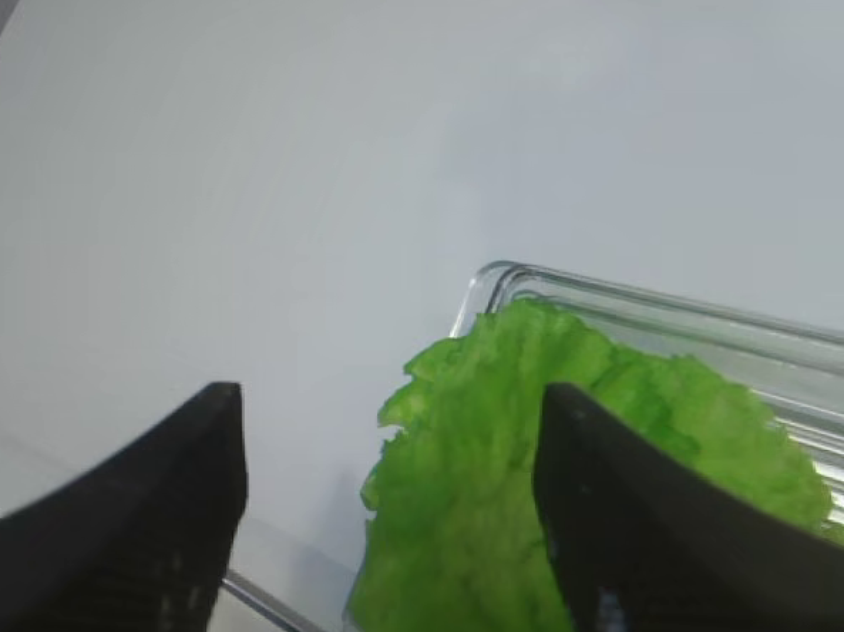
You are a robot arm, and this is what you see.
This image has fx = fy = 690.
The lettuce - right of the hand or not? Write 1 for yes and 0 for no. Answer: 1
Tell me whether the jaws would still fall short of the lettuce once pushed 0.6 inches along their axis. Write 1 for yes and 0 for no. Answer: 1
